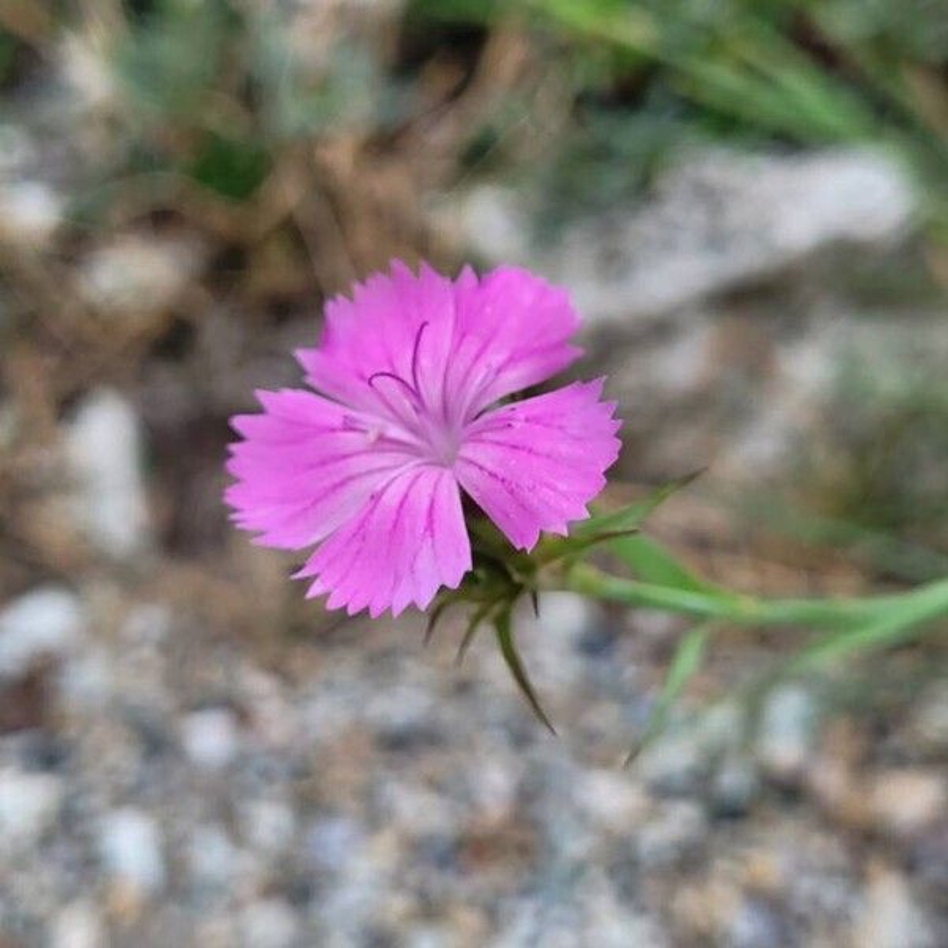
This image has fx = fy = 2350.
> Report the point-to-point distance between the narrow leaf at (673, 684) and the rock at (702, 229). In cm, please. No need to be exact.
About 13 centimeters
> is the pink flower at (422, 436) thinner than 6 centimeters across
Yes
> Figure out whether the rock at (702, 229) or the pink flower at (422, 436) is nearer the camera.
The pink flower
